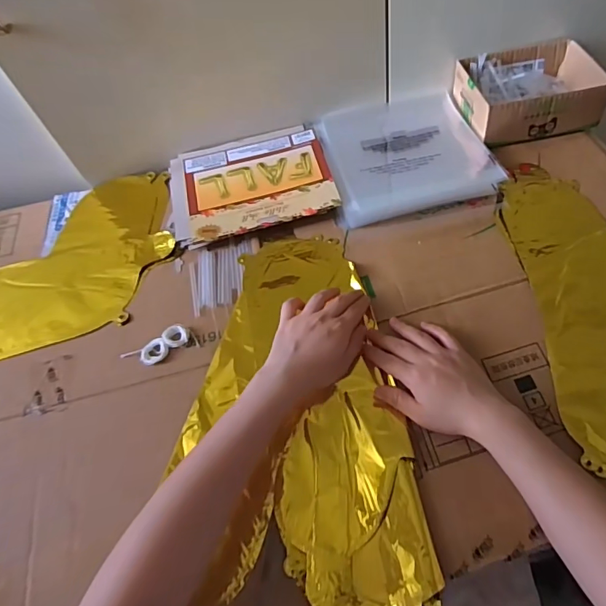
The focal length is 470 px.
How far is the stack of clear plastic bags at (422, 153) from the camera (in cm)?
66.0
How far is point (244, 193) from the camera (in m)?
0.627
